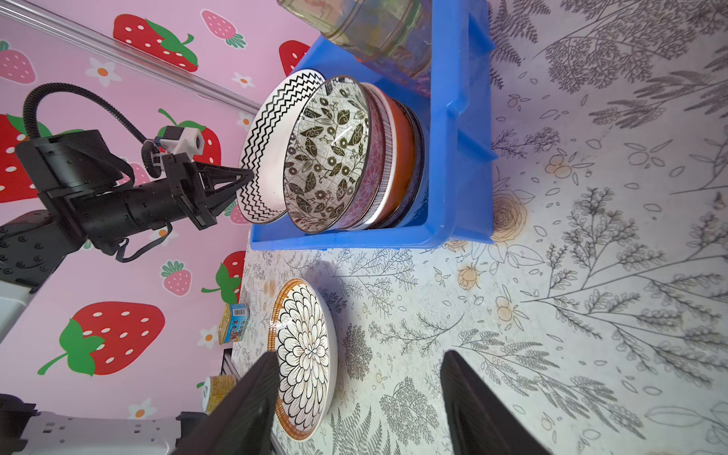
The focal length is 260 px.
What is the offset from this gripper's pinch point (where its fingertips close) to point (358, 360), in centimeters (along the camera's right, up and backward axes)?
(0.0, -11.5, -22.9)

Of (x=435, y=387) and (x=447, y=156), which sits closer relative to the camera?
(x=447, y=156)

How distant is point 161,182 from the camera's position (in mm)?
342

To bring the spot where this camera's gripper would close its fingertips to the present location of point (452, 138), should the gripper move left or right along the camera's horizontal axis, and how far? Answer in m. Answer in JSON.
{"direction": "right", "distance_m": 0.057}

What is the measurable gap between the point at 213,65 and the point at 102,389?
0.813 metres

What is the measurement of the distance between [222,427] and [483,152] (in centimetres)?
20.8

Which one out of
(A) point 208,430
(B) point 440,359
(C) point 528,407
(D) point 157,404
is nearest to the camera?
(A) point 208,430

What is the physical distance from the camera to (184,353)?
0.729 metres

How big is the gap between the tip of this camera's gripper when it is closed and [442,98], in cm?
14.5

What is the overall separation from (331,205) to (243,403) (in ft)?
0.635

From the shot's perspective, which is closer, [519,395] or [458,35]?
[458,35]

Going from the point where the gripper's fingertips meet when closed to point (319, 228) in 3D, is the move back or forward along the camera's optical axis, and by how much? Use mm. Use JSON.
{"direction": "forward", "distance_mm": 109}

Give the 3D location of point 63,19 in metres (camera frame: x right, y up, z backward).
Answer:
(-0.659, 0.421, -0.566)

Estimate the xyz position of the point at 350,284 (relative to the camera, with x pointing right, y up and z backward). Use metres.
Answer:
(-0.012, -0.083, -0.359)

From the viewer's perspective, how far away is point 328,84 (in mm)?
212

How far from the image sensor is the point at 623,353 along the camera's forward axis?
5.89 inches

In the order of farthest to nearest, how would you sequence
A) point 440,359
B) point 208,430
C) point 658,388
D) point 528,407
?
point 440,359 → point 528,407 → point 658,388 → point 208,430

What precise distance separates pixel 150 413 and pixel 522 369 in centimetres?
91.9

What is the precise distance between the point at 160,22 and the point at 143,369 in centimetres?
79.5

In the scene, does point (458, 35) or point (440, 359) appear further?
point (440, 359)

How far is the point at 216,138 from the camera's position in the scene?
78.9cm

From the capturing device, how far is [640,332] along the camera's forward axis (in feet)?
0.479

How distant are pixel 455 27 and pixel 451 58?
0.018 metres

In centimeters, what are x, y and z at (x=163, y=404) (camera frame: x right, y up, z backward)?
(-53.5, -47.0, -69.8)

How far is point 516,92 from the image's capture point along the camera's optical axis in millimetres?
218

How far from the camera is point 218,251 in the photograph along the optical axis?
0.786 metres

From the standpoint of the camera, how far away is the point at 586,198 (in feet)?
0.566
